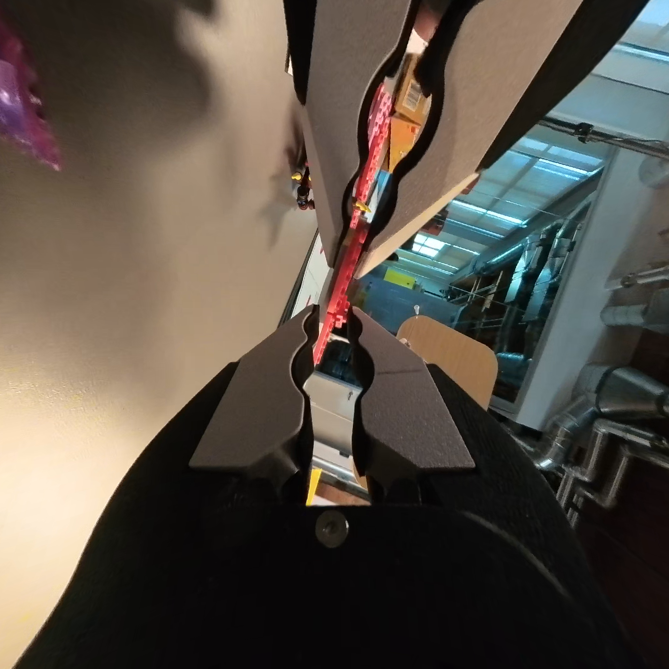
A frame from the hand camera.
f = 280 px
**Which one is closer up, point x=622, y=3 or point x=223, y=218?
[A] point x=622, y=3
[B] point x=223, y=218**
A

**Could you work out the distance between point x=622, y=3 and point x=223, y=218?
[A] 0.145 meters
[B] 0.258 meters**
A

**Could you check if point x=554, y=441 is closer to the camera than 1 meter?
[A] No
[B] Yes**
A

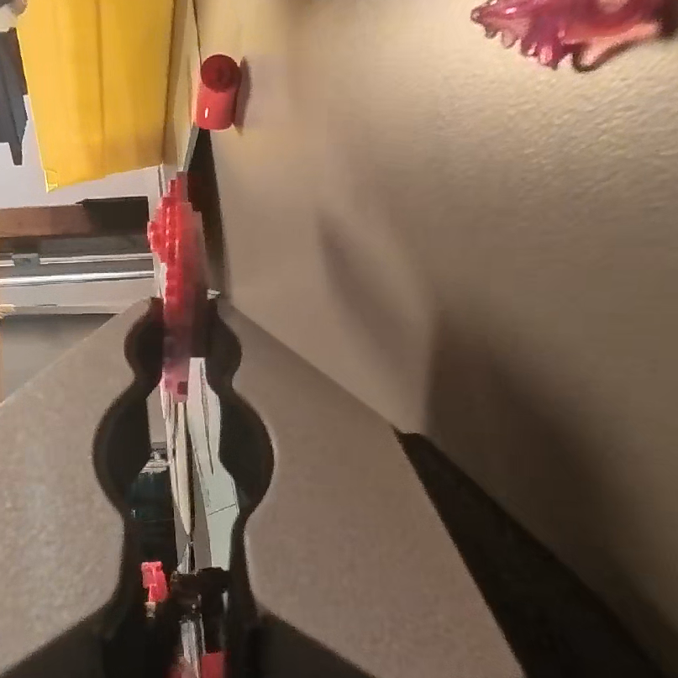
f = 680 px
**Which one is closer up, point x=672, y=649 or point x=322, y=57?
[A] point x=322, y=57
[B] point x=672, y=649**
B

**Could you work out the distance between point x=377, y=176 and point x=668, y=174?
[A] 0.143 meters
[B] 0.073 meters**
B

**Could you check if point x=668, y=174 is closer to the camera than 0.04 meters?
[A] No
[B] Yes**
A

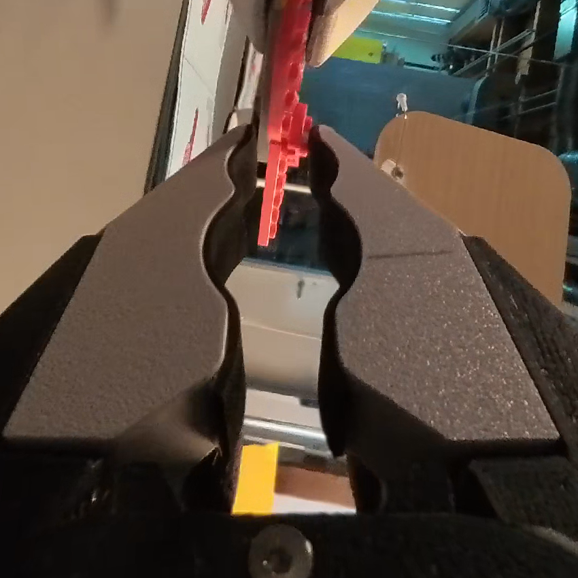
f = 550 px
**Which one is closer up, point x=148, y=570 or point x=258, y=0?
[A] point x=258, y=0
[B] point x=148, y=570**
B

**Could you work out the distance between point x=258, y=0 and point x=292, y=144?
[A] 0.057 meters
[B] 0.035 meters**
B

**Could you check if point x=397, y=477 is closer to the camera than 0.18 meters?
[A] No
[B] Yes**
B

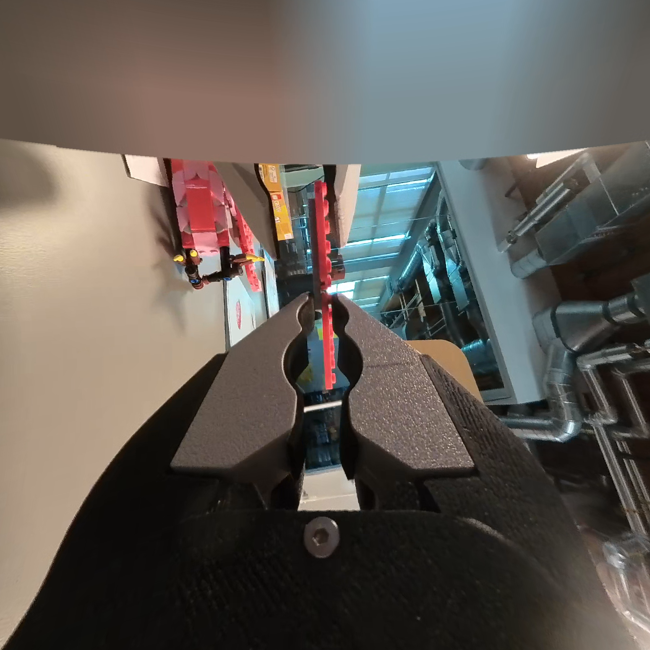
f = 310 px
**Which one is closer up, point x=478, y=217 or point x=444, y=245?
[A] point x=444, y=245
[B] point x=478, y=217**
B

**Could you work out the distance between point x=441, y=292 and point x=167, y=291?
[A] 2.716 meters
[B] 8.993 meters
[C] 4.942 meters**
C

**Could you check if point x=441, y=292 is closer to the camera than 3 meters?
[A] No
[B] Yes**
A

